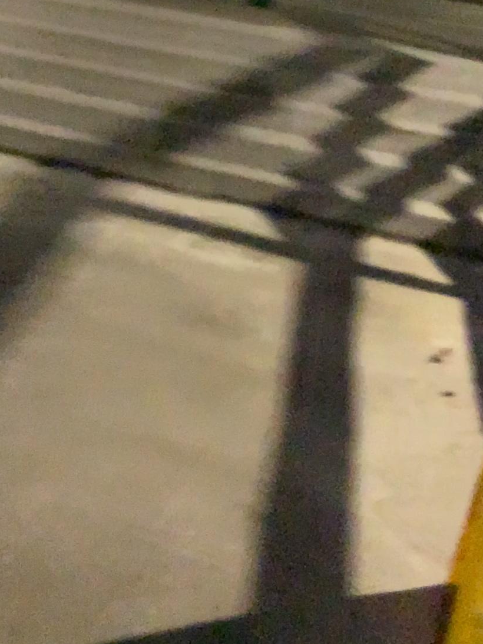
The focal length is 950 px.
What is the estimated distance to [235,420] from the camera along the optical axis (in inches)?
118

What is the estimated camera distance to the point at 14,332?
11.1ft

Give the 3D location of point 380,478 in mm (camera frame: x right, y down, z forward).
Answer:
(405, 452, 2791)

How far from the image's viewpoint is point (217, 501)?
8.43 ft

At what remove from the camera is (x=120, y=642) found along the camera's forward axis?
79.4 inches

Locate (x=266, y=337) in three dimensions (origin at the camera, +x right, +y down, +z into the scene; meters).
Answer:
(0.10, 0.06, 3.68)

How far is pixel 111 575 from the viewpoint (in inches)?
87.1

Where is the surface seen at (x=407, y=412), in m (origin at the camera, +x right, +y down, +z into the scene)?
(0.56, 0.30, 3.21)

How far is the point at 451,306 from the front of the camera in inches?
167

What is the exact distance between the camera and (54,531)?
2.34m

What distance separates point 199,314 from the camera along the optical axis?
12.5 ft

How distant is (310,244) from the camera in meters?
4.90
